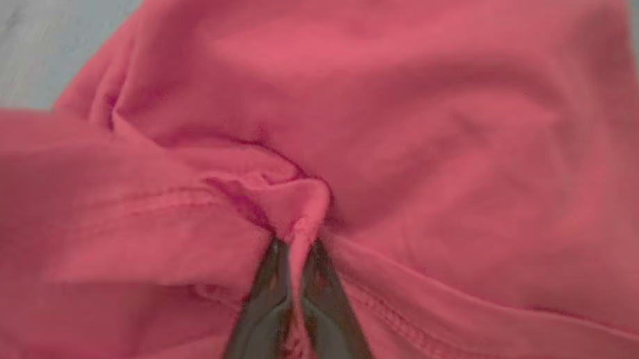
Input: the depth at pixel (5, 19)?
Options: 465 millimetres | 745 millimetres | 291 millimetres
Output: 745 millimetres
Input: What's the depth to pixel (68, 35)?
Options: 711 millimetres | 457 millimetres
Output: 711 millimetres
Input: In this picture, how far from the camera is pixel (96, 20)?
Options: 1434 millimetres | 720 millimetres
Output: 720 millimetres
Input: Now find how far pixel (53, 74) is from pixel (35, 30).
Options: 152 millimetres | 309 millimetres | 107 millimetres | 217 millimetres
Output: 152 millimetres
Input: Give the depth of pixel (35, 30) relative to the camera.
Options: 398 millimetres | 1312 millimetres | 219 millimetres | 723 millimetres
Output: 723 millimetres
